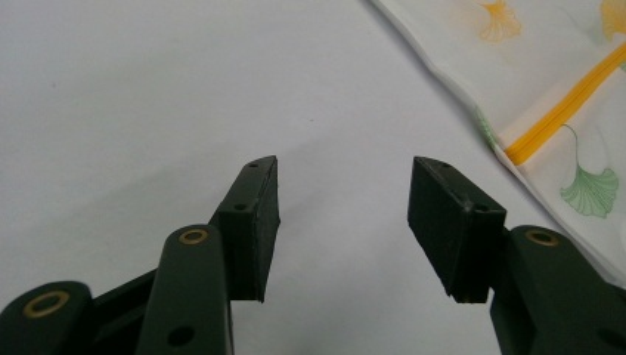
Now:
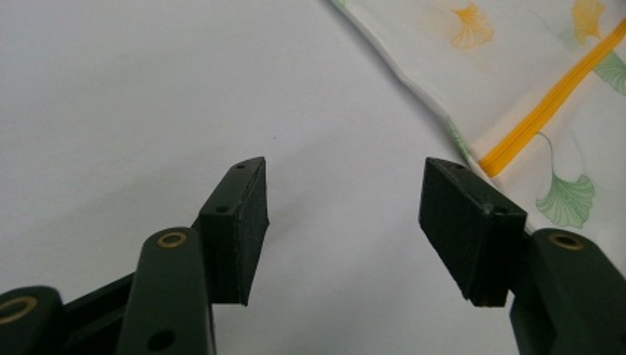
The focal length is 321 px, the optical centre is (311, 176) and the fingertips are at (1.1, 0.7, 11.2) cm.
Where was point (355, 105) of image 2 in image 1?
[384, 94]
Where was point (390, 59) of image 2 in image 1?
[420, 50]
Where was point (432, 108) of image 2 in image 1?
[460, 98]
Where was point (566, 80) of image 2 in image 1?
[592, 75]
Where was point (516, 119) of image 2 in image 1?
[542, 110]
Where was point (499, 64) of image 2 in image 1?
[526, 57]
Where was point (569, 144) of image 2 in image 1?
[594, 137]
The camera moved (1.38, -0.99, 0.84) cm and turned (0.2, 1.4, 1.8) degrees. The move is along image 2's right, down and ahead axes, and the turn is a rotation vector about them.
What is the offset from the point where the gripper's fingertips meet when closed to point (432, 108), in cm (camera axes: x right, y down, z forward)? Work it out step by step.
In image 1: (460, 98)
Lens distortion: small, but the parallax is too slight for a reliable depth
Estimated depth ≈ 18.9 cm
Right of the camera = (x − centre x) × depth ÷ focal length = (432 − 311) × 18.9 ÷ 321 = 7.1 cm
Down from the camera = (y − centre y) × depth ÷ focal length = (108 − 176) × 18.9 ÷ 321 = -4.0 cm
Offset = (right, down, depth) − fingertips = (7.1, -4.0, 18.9) − (1.1, 0.7, 11.2) = (6.0, -4.7, 7.7) cm
Between the fingers? no
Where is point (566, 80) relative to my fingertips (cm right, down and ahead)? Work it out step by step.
In image 1: (592, 75)
Lens distortion: small
With the camera's turn undone = (592, 75) rotated by (-0.2, -1.4, -1.8) degrees = (575, 70)
Parallax in y = 70 − 80 = -10 px
Pixels from centre = 70 − 176 = -106 px
Depth = (focal length × move down − pixels from centre × move ahead) ÷ parallax = (321 × (-0.99) − (-106) × 0.84) ÷ (-10) = (-317.79 − (-89.04)) ÷ (-10) = -228.75 ÷ (-10) = 22.9 cm
Right of the camera ≈ 18.4 cm
Down from the camera ≈ -6.9 cm
Offset = (right, down, depth) − fingertips = (18.4, -6.9, 22.9) − (1.1, 0.7, 11.2) = (17.3, -7.6, 11.7) cm
Between the fingers? no
